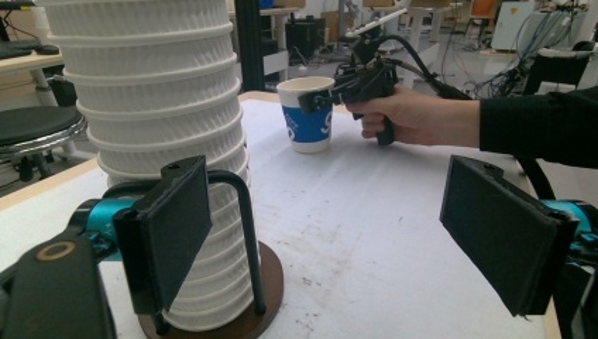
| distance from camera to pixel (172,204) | 8 cm |
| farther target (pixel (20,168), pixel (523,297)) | pixel (20,168) |
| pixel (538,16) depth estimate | 234 cm |
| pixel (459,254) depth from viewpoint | 27 cm |
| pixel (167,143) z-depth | 13 cm |
